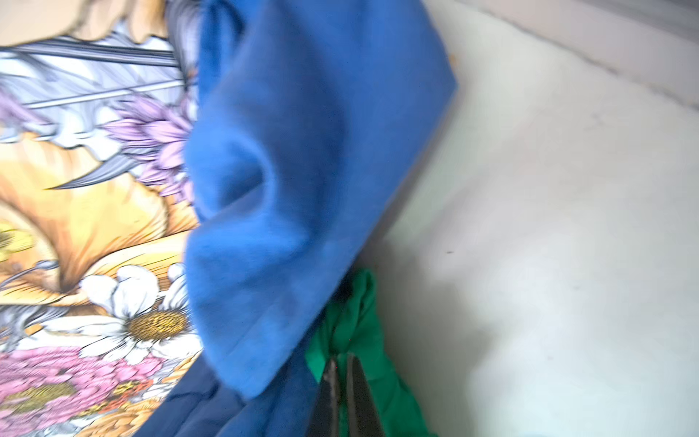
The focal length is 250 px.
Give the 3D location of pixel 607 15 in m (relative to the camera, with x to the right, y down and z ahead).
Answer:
(0.093, -0.070, 0.086)

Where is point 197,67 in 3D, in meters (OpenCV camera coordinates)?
(-0.103, -0.107, 0.173)

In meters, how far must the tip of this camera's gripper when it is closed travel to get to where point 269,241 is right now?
0.06

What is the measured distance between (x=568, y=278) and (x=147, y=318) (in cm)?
50.4

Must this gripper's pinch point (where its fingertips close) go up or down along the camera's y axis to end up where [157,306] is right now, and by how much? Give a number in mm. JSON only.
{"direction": "down", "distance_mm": 60}

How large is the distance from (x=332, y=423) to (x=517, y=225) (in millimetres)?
103

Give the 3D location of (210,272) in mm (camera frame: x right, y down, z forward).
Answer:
(-67, 21, 123)

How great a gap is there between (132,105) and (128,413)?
79.4 centimetres

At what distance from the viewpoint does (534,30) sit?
9.9cm

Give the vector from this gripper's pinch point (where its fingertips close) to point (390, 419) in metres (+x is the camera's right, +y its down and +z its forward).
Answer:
(0.025, 0.039, 0.029)

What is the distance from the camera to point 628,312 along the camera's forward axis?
8.4 centimetres

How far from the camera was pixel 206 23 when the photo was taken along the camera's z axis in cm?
16.2

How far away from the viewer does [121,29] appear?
0.16 meters

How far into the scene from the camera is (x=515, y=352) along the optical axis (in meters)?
0.11

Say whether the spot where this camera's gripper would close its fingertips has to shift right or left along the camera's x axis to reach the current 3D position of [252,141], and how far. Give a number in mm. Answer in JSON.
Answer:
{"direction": "left", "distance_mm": 35}

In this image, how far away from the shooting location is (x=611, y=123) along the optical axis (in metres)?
0.08

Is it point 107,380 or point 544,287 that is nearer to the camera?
point 544,287

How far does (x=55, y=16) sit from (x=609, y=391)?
0.32 metres

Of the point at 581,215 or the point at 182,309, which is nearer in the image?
the point at 581,215

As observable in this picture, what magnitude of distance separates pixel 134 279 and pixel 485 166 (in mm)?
399

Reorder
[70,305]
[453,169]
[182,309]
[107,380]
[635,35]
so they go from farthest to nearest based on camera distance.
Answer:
[107,380], [182,309], [70,305], [453,169], [635,35]

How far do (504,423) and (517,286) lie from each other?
0.06 metres

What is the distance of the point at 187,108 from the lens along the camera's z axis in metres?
0.21

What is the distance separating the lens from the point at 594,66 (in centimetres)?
8.6

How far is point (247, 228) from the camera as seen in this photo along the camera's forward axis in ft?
0.36

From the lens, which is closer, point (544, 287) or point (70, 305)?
point (544, 287)

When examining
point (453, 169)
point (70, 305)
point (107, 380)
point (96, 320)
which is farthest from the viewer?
point (107, 380)
